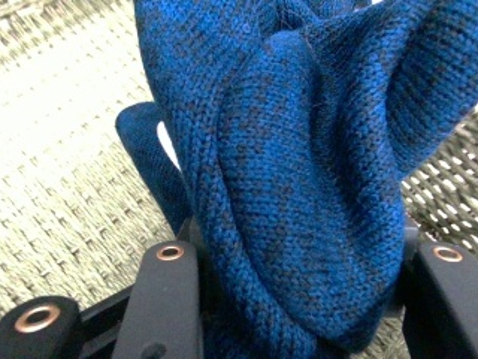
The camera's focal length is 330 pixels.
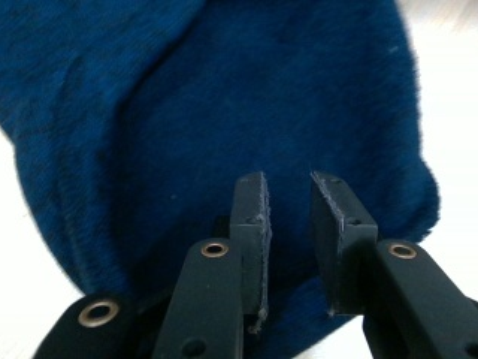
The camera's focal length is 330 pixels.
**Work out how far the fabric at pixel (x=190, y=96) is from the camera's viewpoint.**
Approx. 5.3 in.

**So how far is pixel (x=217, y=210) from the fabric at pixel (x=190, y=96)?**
Approx. 2.0 in.

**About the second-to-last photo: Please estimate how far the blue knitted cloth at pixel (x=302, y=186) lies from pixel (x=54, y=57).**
Approx. 11.0 in.

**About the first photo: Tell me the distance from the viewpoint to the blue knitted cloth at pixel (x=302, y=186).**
Approx. 2.7 in.

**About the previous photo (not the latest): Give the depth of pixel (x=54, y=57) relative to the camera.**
Approx. 10.7 in.

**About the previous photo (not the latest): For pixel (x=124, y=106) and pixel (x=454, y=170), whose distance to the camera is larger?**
Pixel (x=124, y=106).

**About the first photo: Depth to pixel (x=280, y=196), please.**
Approx. 2.7 in.

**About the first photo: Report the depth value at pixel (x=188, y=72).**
Approx. 2.8 in.

